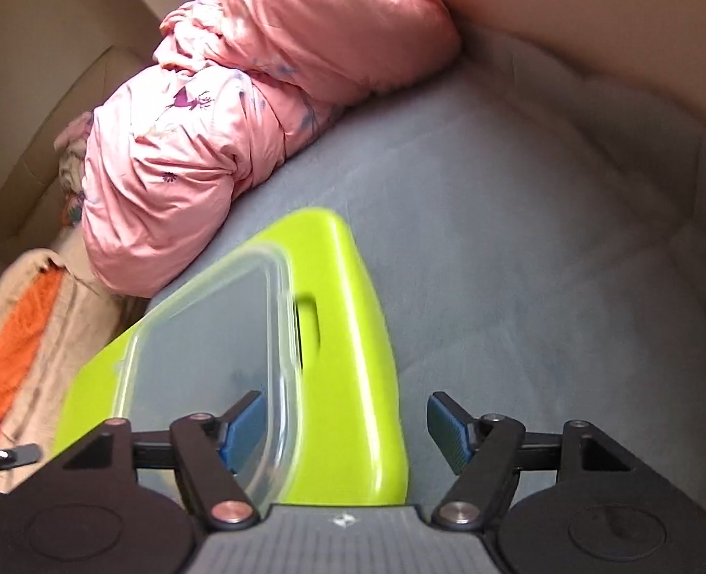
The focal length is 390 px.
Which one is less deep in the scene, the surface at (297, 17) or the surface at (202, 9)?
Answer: the surface at (297, 17)
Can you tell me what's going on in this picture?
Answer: A gripper is held over a grey fabric surface where a bright green object with a clear panel lies near a crumpled pink quilt.
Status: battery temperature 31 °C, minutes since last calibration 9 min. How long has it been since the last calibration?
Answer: It has been 9 minutes since the last calibration.
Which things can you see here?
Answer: I can see a lime green object with a clear panel, a pink patterned bundle of bedding, a grey padded surface, some beige and orange fabric, and the gripper's fingers.
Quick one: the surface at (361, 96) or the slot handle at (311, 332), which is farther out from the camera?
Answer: the surface at (361, 96)
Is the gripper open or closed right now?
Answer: It's open.
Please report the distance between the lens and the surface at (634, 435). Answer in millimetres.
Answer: around 177 millimeters
